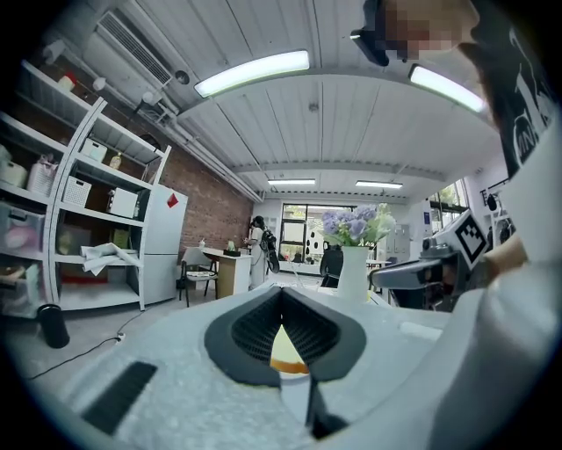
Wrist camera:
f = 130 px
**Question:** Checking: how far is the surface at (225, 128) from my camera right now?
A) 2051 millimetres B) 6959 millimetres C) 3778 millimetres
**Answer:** A

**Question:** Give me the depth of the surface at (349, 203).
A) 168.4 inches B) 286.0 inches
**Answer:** A

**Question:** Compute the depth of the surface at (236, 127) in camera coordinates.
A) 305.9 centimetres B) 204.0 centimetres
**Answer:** B

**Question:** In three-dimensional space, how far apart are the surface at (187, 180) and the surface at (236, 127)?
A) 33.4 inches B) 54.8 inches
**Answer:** B

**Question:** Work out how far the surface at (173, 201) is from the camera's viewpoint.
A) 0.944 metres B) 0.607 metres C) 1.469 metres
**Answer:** C

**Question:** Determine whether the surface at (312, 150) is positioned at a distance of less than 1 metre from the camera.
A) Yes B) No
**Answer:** B

